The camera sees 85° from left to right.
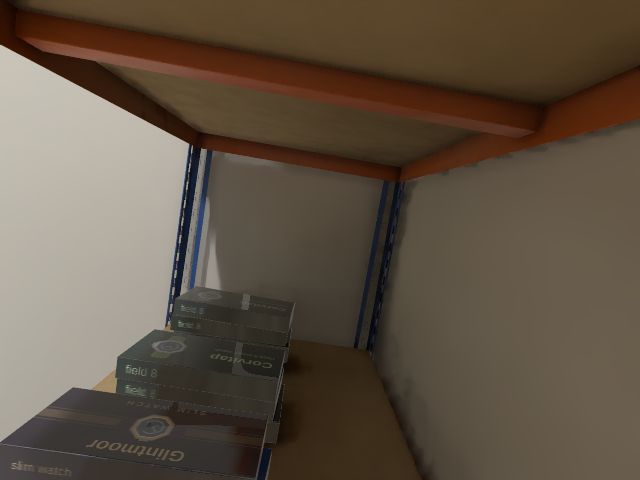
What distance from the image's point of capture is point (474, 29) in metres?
0.203

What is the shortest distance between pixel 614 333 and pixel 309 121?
402mm

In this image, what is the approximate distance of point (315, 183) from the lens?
797 mm

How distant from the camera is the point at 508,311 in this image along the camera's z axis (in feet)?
1.082

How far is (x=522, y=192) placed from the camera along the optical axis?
338mm

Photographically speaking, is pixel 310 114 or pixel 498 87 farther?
pixel 310 114

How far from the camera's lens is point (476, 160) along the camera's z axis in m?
0.408

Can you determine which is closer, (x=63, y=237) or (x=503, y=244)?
(x=503, y=244)

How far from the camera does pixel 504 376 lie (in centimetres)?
32.0

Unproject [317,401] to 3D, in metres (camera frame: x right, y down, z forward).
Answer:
(-0.004, 0.253, 0.546)

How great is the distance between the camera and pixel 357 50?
0.829 ft

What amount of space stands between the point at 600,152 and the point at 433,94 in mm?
130

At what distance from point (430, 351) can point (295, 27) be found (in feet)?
1.418

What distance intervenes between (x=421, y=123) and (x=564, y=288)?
0.233 metres

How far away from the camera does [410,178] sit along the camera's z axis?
0.675 m

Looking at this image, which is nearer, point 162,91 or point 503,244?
point 503,244

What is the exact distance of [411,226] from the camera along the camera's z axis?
0.676 metres

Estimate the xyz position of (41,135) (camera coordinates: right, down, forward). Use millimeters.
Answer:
(-615, -231, 769)

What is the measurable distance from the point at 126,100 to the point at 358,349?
2.099ft

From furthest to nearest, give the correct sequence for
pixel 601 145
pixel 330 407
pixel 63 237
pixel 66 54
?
pixel 63 237, pixel 330 407, pixel 66 54, pixel 601 145

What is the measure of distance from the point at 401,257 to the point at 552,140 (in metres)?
0.445

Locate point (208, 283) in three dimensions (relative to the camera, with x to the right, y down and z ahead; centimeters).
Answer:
(-26.0, 10.1, 81.1)

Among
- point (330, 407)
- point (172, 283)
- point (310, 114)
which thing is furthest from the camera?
point (172, 283)
